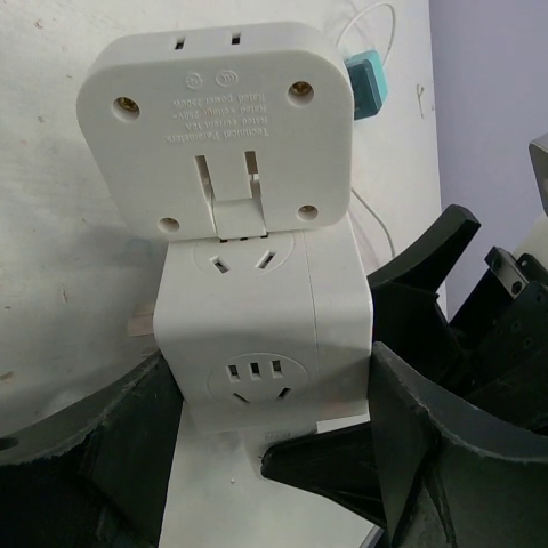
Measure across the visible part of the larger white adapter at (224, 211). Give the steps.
Real size ≈ 11.6 cm
Endpoints: (208, 29), (244, 428)
Size in the image = sqrt((244 - 208)^2 + (428 - 29)^2) = 401 px
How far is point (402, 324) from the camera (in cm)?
23.4
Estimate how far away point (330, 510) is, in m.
0.303
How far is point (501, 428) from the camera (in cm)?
7.8
